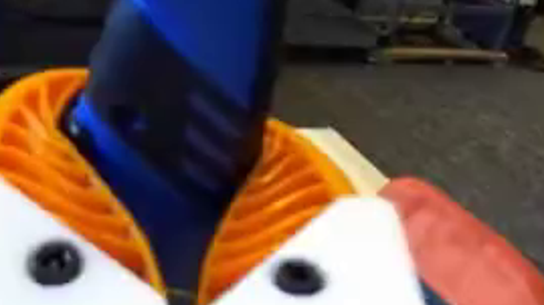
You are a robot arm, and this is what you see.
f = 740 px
how far the spot at pixel [482, 75] from the spot at pixel [447, 99]
Give it in m. Answer in a sentence.
Answer:
The 3D distance between the spot at pixel [482, 75] and the spot at pixel [447, 99] comes to 0.6 m.
is the spot at pixel [375, 53] nearer to camera compared to the spot at pixel [472, 188]
Answer:
no
Length of the straight line joining the spot at pixel [375, 53] and the spot at pixel [472, 188] in m? Answer in a sentence.
Answer:
distance from the spot at pixel [375, 53] to the spot at pixel [472, 188] is roughly 1.4 m
distance from the spot at pixel [437, 267] to the spot at pixel [514, 11] in m? Answer in a sentence.
Answer:
The real-world distance between the spot at pixel [437, 267] and the spot at pixel [514, 11] is approximately 4.5 m.
